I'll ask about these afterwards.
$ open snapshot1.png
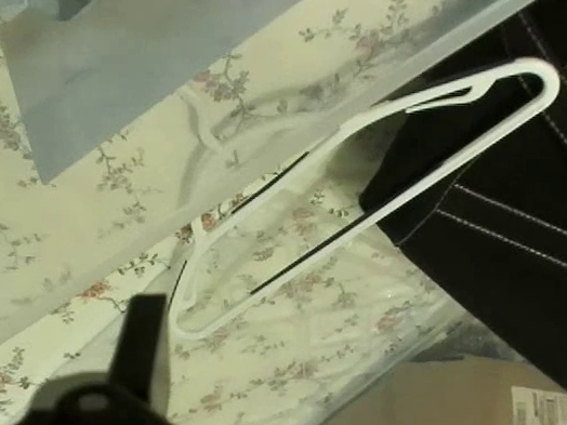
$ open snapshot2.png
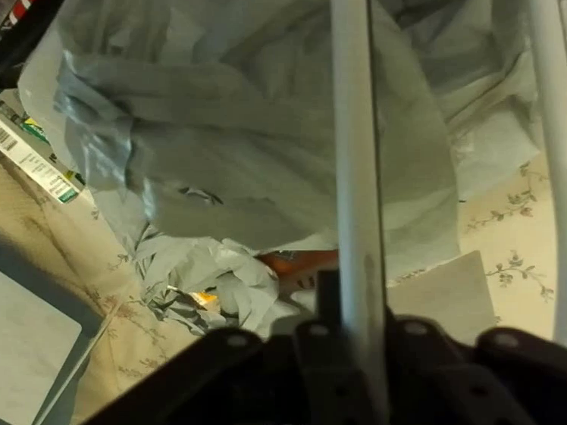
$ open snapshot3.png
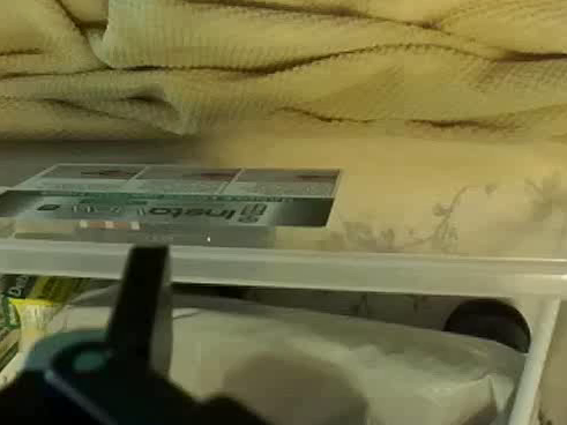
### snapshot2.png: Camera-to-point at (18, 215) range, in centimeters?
48.6 centimetres

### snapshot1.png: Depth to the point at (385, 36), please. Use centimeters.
61.3 centimetres

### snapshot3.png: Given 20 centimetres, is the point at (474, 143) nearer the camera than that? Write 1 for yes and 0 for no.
0

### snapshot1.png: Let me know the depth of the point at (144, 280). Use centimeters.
75.5 centimetres

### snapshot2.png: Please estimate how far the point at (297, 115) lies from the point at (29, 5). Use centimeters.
28.0 centimetres

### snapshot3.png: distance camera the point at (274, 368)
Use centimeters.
46.1 centimetres

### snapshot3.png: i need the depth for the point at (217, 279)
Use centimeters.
27.5 centimetres

